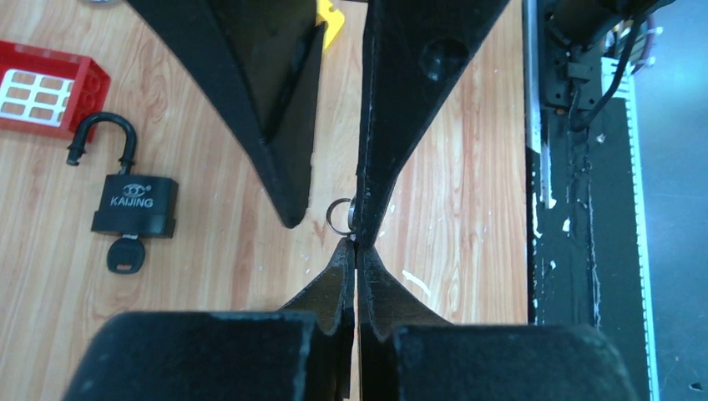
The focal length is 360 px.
Do you think the black-headed key at (125, 255) is too wide for the gripper fingers if they open to 1.3 cm? Format: JSON
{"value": true}
Identify the direction, left or right, in which the black-headed key at (125, 255) must move to be horizontally centred in the picture. Format: JSON
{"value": "right"}
relative to the black-headed key at (125, 255), is the red block at (46, 88) down or up in the photo
Format: JSON
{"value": "up"}
Tell me whether the black padlock at (134, 205) needs to go down or up in the image to reach the red block at (46, 88). Format: JSON
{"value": "up"}
